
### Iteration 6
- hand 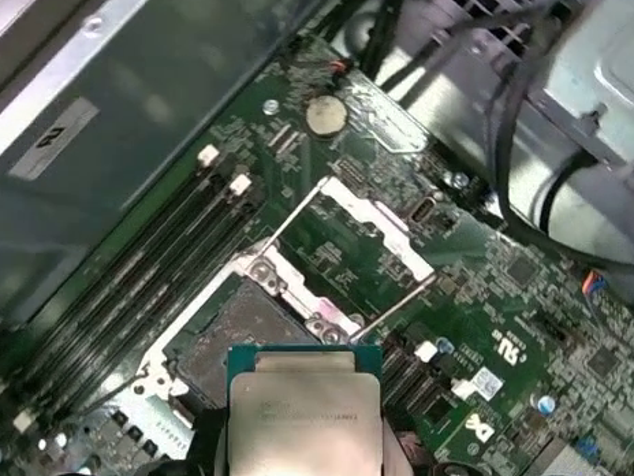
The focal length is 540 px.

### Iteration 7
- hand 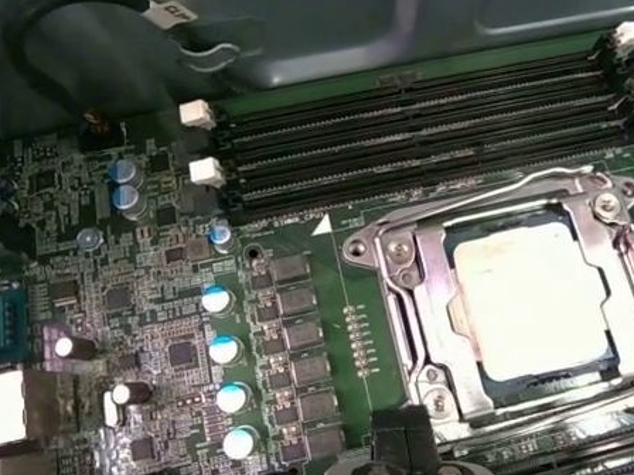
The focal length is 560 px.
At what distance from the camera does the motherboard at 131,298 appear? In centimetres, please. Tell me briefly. Depth: 17.2cm.
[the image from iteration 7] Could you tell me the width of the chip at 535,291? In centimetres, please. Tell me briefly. That'd be about 4.5cm.
